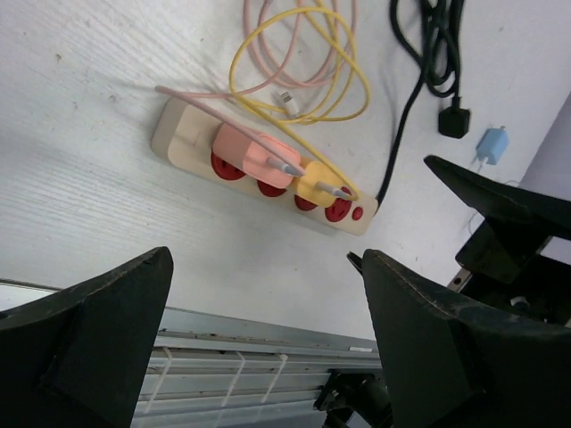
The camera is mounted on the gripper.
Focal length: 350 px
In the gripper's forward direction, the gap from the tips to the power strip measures 10.4 centimetres.
